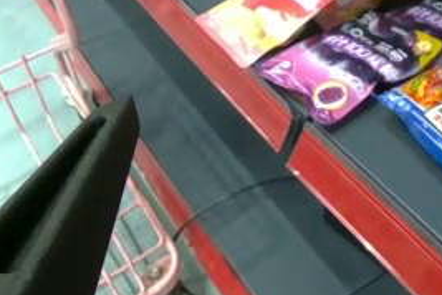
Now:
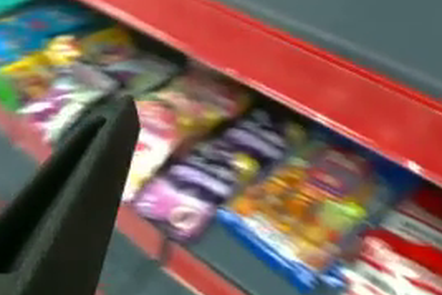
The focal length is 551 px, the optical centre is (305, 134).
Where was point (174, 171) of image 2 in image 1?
[323, 40]
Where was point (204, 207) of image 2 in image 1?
[361, 88]
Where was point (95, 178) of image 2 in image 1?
on the gripper
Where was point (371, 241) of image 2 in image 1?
out of view
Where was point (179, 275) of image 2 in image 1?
[306, 175]
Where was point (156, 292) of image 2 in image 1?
[258, 219]
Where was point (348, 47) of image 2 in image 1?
out of view
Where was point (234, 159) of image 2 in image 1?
[411, 39]
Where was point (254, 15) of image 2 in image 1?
out of view
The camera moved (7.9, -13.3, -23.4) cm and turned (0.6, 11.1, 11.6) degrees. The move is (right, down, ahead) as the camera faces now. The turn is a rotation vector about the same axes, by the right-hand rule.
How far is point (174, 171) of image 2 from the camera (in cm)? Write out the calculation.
Match in image 1: (323, 40)
Lens distortion: small
Corrected for the turn = (323, 40) rotated by (-0.6, -11.1, -11.6) degrees = (197, 54)
Disparity in y = 54 - 171 = -117 px
Pixels from centre = 54 - 134 = -80 px
Depth = (focal length × move down - pixels from centre × move ahead) / disparity = (551 × (-13.3) - (-80) × (-23.4)) / (-117) = (-7328.3 - 1872) / (-117) = -9200.3 / (-117) = 78.6 cm
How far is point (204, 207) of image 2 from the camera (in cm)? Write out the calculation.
Match in image 1: (361, 88)
Lens distortion: small
Corrected for the turn = (361, 88) rotated by (-0.6, -11.1, -11.6) degrees = (245, 94)
Disparity in y = 94 - 207 = -113 px
Pixels from centre = 94 - 134 = -40 px
Depth = (focal length × move down - pixels from centre × move ahead) / disparity = (551 × (-13.3) - (-40) × (-23.4)) / (-113) = (-7328.3 - 936) / (-113) = -8264.3 / (-113) = 73.1 cm
